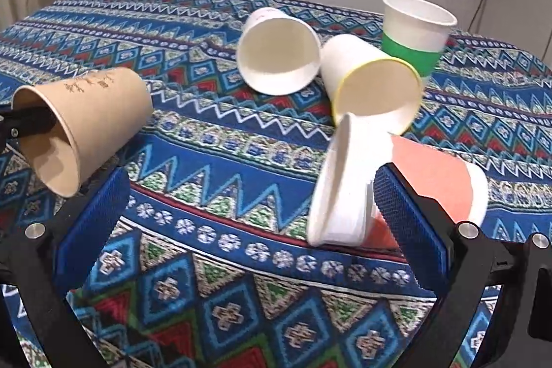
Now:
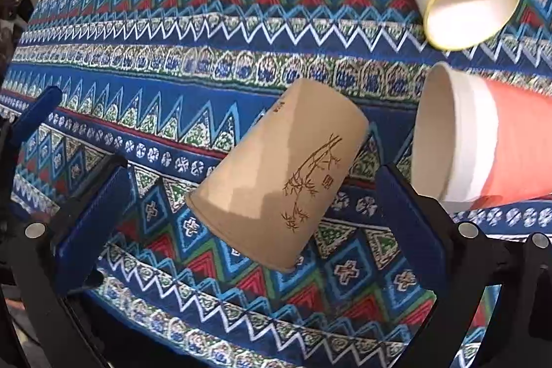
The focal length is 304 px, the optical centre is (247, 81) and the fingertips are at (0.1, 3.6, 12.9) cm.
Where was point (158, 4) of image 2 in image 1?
[113, 65]
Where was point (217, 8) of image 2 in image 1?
[163, 78]
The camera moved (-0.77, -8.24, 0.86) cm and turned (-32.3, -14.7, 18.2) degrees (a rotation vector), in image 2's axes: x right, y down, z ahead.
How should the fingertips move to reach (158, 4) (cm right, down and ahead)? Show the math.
Match in image 1: (113, 65)
Lens distortion: too large to triangulate
Depth ≈ 29.3 cm
Right of the camera ≈ -9.1 cm
Down from the camera ≈ -7.9 cm
From the fingertips = (right, down, depth) - fingertips = (-9.1, -7.9, 29.3) - (0.1, 3.6, 12.9) = (-9.2, -11.5, 16.4) cm
Between the fingers? no
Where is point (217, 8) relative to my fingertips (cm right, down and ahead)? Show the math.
Match in image 1: (163, 78)
Lens distortion: small
Corrected for the turn = (163, 78) rotated by (32.3, 14.7, -18.2) degrees = (211, -89)
Shift in y = -89 - 8 = -97 px
Pixels from centre = -89 - 81 = -170 px
Depth = (focal length * move down - pixels from centre * move ahead) / shift = (304 * (-8.24) - (-170) * 0.86) / (-97) = (-2504.96 - (-146.2)) / (-97) = -2358.76 / (-97) = 24.3 cm
Right of the camera ≈ -2.4 cm
Down from the camera ≈ -6.0 cm
From the fingertips = (right, down, depth) - fingertips = (-2.4, -6.0, 24.3) - (0.1, 3.6, 12.9) = (-2.5, -9.6, 11.4) cm
Between the fingers? no
